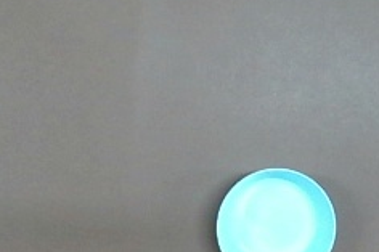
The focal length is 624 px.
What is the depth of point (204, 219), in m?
0.670
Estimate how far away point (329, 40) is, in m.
0.647
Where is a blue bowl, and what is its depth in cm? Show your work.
Position in the image: (277, 230)
Opposite edges: (216, 227), (336, 227)
Size in the image = 336 − 216 = 120 px
Actual size ≈ 12.4 cm
Distance from the camera = focal length × actual size ÷ size in the image = 624 × 12.4 ÷ 120 = 64.5 cm
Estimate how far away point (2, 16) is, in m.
0.642
